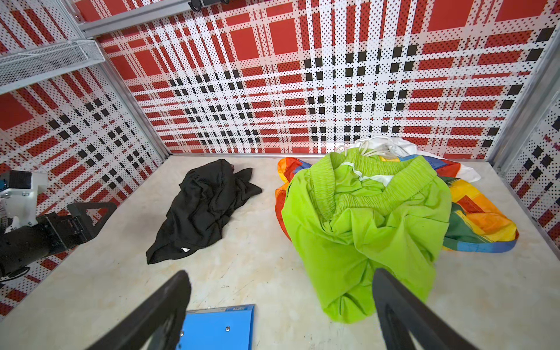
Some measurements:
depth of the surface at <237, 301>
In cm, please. 38.8cm.
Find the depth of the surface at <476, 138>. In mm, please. 529mm.
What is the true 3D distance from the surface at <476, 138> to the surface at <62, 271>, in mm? 1160mm.
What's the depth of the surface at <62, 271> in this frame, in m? 0.521m.
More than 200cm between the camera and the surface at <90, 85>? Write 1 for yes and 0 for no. 0
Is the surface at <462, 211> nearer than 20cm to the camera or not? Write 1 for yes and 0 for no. 0
